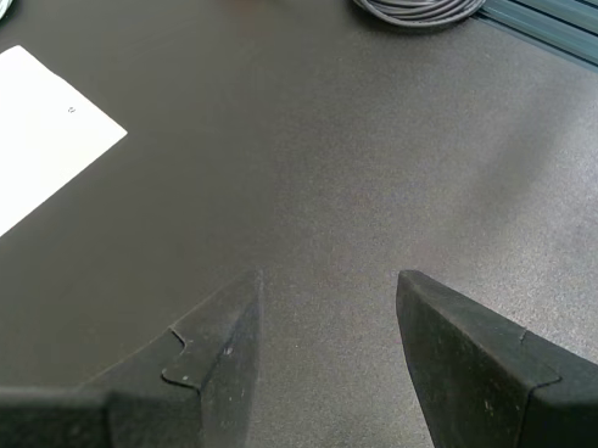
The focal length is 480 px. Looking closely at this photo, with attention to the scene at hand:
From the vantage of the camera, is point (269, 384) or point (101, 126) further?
point (101, 126)

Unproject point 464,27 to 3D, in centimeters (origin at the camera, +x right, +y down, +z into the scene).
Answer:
(18.7, -22.3, 53.3)

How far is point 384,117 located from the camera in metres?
0.48

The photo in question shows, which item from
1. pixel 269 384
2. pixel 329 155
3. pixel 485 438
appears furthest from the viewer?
pixel 329 155

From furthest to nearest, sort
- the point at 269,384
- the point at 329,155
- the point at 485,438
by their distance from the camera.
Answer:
1. the point at 329,155
2. the point at 269,384
3. the point at 485,438

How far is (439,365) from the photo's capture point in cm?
8.4

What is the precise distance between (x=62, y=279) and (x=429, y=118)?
14.70 inches

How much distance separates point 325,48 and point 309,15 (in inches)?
2.37

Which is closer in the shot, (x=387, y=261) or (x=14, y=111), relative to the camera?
(x=387, y=261)

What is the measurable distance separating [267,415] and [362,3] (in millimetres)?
443

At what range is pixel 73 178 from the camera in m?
0.46

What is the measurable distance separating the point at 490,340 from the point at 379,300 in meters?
0.32

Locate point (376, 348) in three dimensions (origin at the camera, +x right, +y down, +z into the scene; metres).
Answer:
(0.059, 0.095, 0.368)

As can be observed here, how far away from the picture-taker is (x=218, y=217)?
42.9cm

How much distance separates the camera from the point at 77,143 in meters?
0.48

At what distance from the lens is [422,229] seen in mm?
415

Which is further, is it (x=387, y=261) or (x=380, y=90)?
(x=380, y=90)

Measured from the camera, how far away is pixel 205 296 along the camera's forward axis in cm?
39.4

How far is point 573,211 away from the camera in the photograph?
1.368ft

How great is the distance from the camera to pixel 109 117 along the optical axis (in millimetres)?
492

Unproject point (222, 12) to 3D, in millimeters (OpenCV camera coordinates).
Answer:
(-93, -257, 565)

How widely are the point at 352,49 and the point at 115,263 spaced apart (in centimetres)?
33.7

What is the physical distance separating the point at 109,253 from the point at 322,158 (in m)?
0.21
